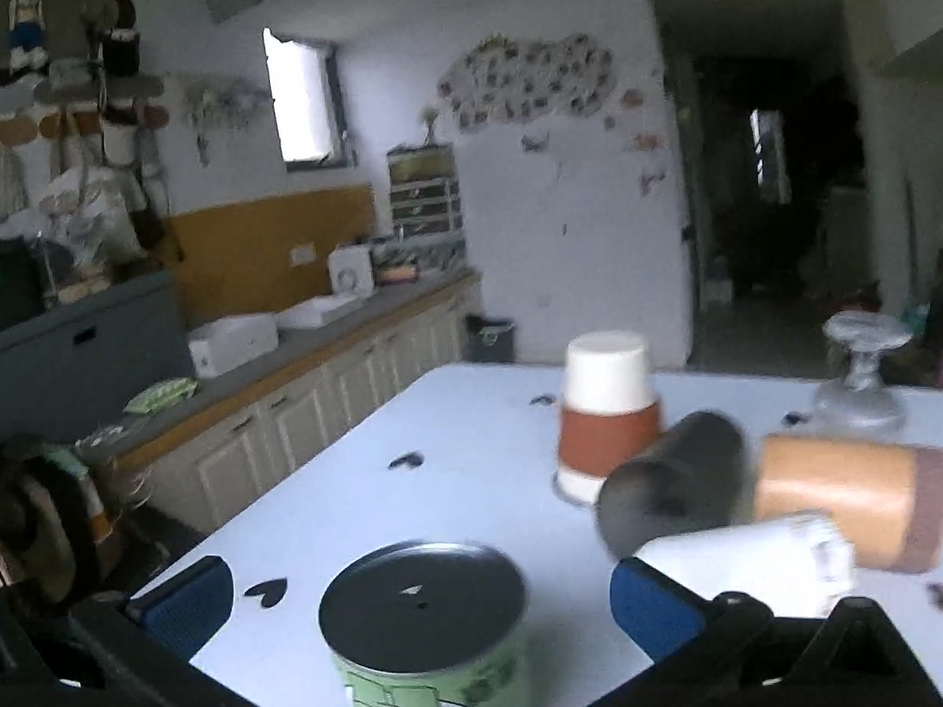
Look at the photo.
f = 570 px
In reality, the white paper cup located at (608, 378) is 5.6 centimetres wide.
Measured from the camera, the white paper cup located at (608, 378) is 34.2 centimetres away.
